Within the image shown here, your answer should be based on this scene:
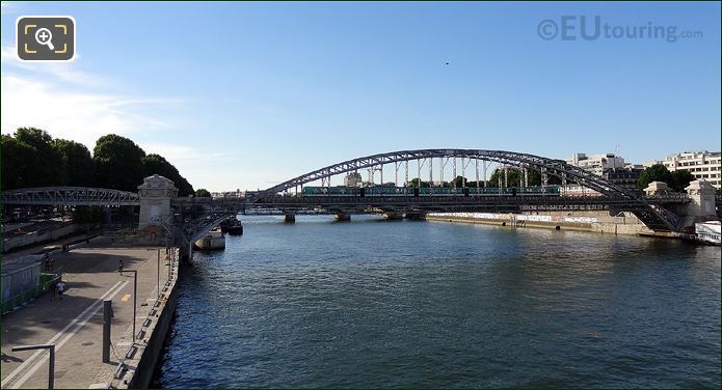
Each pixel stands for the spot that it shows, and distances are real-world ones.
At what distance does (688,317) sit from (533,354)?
11.7m

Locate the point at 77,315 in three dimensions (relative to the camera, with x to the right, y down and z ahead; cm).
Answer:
(-1230, 525, 2161)

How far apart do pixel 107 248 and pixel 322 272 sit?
20.4 meters

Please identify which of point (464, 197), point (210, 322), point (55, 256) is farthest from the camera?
point (464, 197)

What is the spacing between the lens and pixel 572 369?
19.8 meters

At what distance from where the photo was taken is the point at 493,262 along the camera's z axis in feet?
165

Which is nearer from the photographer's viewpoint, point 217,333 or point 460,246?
point 217,333

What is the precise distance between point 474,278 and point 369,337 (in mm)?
18918

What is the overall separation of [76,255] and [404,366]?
3281 cm

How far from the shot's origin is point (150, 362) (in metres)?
18.3

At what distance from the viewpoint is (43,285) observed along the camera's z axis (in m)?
25.8

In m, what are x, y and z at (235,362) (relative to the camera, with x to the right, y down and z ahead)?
(-5.27, 7.03, 20.89)

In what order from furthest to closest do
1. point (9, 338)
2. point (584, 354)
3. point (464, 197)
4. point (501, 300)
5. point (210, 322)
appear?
point (464, 197)
point (501, 300)
point (210, 322)
point (584, 354)
point (9, 338)

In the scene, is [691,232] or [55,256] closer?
[55,256]

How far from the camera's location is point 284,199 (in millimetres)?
55500

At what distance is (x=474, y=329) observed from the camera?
25500 millimetres

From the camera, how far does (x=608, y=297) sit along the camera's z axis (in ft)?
107

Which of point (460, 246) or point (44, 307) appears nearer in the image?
point (44, 307)

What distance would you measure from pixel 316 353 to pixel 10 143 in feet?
178

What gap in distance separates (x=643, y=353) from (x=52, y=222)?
66.2 metres

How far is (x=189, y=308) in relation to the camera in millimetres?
30859

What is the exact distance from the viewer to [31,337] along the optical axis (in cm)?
1844

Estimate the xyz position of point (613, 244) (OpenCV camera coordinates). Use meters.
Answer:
(33.68, 6.58, 66.50)
